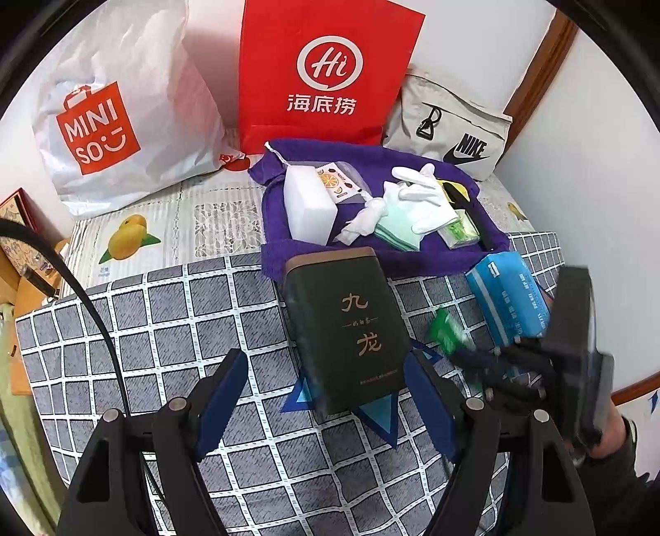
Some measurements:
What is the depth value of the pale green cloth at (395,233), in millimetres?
294
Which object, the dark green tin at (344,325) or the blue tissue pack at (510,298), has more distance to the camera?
blue tissue pack
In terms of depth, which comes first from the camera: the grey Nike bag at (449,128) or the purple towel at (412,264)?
purple towel
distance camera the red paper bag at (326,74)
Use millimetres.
242
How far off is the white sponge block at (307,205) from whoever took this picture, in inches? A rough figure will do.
8
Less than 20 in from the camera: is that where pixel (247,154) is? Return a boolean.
true
